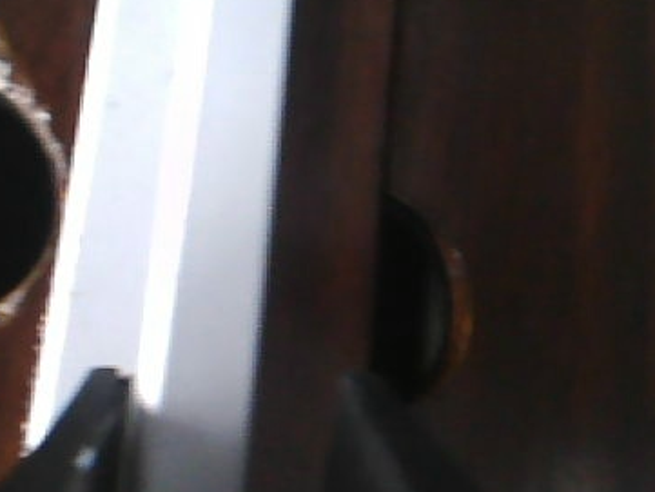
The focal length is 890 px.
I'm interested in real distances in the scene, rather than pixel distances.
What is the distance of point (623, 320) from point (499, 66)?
5.9 centimetres

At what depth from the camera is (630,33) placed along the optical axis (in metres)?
0.210

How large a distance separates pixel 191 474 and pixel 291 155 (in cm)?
7.4

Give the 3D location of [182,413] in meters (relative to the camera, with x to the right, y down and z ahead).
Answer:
(-0.016, 0.018, 0.098)

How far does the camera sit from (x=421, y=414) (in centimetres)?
17.4

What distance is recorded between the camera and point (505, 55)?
194 mm

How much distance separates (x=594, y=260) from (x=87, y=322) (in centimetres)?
11.5

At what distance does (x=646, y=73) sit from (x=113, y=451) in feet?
0.529

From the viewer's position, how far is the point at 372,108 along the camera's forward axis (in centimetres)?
16.7

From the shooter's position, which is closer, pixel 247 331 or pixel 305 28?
pixel 247 331

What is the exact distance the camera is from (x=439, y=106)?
7.30 inches

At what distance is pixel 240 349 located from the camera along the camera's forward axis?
0.338ft

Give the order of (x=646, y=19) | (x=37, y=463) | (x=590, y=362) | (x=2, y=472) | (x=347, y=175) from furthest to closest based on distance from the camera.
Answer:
(x=646, y=19) > (x=590, y=362) > (x=347, y=175) > (x=2, y=472) > (x=37, y=463)

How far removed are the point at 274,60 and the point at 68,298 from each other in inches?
1.68

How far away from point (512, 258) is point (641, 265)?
1.26 inches

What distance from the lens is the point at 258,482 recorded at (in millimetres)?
149

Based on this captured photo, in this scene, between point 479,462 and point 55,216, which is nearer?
point 55,216

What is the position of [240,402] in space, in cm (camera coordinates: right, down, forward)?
(-1.0, 1.7, 10.1)

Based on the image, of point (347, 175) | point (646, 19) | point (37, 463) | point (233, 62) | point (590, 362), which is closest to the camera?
point (37, 463)

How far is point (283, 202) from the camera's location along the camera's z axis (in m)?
0.156

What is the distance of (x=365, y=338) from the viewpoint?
0.521 feet

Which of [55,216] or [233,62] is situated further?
[55,216]

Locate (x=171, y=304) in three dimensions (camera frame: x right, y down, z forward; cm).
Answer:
(-1.8, 0.7, 10.2)
